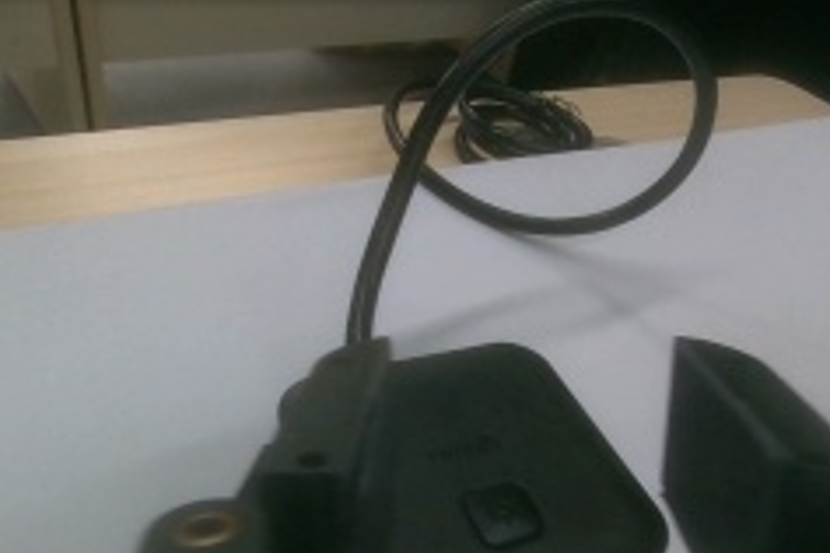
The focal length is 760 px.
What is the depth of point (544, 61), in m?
1.464
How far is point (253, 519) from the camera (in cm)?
7.4
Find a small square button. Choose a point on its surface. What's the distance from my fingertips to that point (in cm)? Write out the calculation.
Where the fingertips would meet: pixel (523, 404), depth ≈ 11.4 cm
Small square button: pixel (502, 512), depth ≈ 13.0 cm
Ahead = object depth - fingertip depth = 13.0 - 11.4 = 1.6 cm
Right of the fingertips ≈ -0.2 cm
Down from the fingertips ≈ 2.0 cm
Total distance = √(ahead² + right² + down²) = √(1.6² + (-0.2)² + 2.0²) = 2.6 cm
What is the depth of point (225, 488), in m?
0.195
